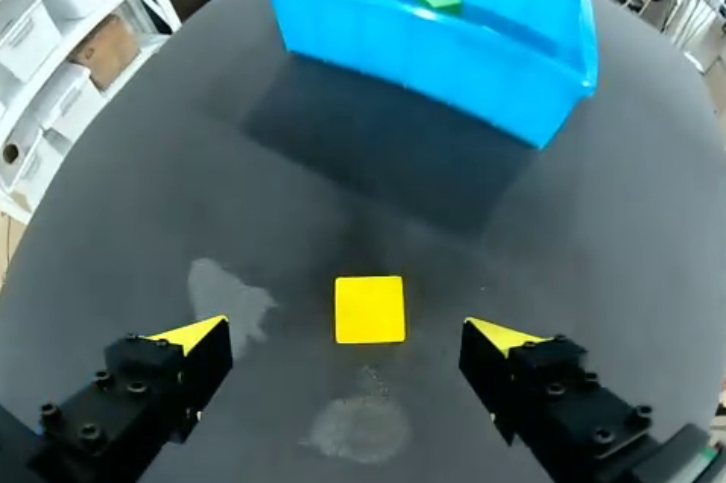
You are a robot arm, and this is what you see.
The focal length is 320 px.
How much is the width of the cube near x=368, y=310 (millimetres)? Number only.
31
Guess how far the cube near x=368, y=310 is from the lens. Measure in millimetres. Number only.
135
